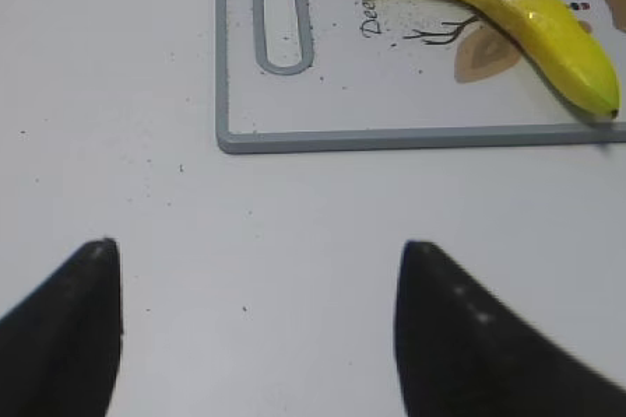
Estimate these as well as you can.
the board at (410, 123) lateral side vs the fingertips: right
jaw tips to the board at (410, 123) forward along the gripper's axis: 299 millimetres
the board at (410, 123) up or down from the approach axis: down
